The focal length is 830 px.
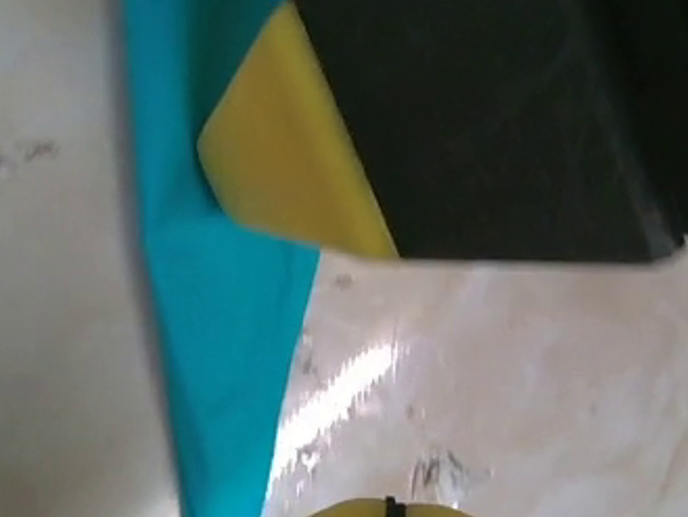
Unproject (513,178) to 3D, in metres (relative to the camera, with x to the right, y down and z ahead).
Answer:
(0.020, -0.010, 0.098)

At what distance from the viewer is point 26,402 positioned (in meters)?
0.123

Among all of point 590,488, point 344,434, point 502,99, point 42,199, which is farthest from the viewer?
point 590,488

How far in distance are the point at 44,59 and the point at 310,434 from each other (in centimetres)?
7.5

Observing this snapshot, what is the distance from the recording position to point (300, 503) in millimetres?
144

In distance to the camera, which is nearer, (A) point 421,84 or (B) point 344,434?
(A) point 421,84

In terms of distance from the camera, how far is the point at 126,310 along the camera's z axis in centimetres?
13.1

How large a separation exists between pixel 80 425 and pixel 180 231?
3.3 centimetres

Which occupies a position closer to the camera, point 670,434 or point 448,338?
point 448,338

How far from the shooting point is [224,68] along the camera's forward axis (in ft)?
0.456

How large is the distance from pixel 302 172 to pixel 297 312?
4.0 cm

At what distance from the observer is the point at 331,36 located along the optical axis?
0.328 ft

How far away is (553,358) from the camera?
0.567 feet

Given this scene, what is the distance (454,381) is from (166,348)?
58mm

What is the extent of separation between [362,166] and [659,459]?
0.410 ft

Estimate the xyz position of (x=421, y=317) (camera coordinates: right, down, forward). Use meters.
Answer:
(0.015, 0.011, 0.157)

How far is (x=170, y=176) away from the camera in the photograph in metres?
0.132

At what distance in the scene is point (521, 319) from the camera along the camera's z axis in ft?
0.554

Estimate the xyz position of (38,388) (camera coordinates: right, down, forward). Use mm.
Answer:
(-45, 19, 124)

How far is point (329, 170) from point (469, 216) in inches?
0.73

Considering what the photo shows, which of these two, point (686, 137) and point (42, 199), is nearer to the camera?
point (686, 137)

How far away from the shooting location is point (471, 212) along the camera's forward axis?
10.0 centimetres

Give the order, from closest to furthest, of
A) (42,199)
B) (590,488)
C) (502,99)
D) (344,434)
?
(502,99), (42,199), (344,434), (590,488)
